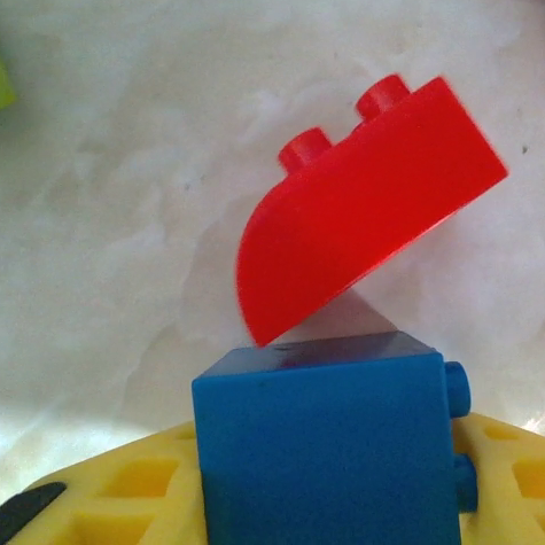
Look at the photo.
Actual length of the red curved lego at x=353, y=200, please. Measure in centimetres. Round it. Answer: Roughly 4 centimeters.
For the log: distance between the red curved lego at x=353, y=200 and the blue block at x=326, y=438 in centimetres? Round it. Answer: Roughly 4 centimeters.
